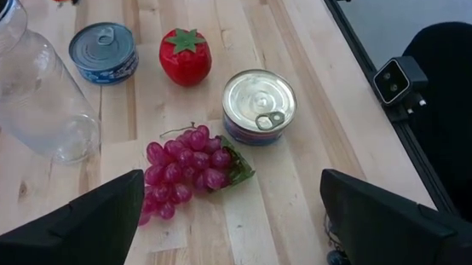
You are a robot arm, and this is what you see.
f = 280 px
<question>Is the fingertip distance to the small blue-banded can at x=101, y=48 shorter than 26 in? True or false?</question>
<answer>True</answer>
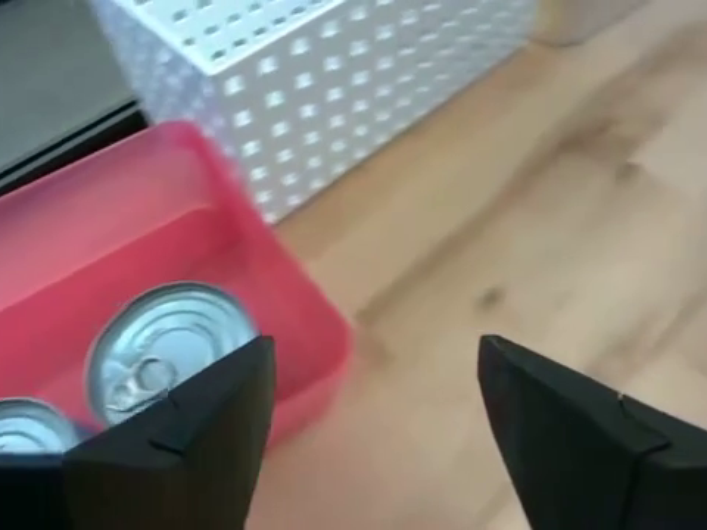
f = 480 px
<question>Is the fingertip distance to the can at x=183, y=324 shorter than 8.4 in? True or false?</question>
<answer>True</answer>
